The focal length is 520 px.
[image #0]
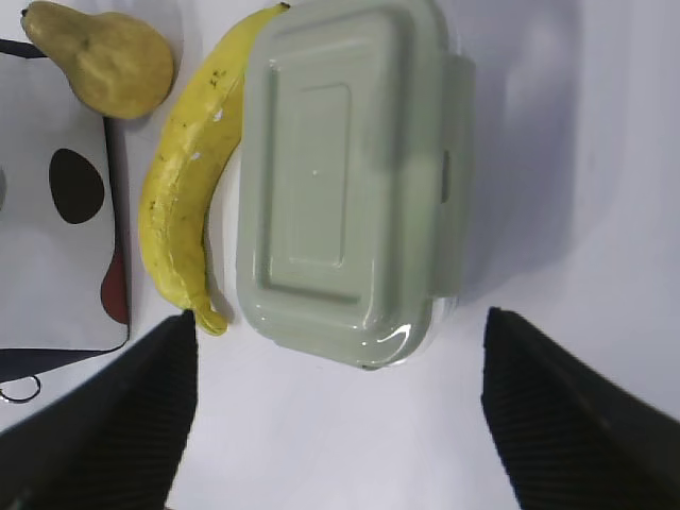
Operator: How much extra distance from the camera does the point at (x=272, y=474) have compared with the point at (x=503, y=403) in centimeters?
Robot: Around 19.7 centimetres
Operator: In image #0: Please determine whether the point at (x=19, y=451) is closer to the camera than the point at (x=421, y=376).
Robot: Yes
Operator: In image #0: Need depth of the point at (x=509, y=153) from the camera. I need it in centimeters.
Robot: Around 21.7 centimetres
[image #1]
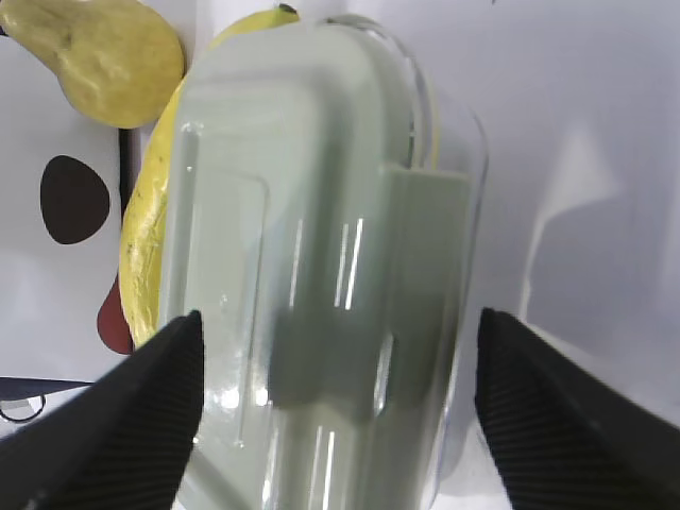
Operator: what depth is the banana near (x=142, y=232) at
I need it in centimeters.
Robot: Around 24.8 centimetres
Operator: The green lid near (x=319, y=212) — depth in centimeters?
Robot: Around 10.2 centimetres
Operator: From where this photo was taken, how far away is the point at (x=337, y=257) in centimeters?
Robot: Around 10.1 centimetres
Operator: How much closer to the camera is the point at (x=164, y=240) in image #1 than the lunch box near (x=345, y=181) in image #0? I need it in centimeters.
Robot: 3.3 centimetres
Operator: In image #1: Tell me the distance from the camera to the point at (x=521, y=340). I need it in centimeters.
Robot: Around 10.0 centimetres
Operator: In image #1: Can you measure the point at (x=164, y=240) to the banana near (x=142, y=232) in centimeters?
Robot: Around 9.5 centimetres
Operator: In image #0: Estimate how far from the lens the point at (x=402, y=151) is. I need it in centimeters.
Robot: Around 18.0 centimetres
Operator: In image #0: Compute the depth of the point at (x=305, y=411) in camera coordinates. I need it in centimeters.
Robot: Around 28.8 centimetres
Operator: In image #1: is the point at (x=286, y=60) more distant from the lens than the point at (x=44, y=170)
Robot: No
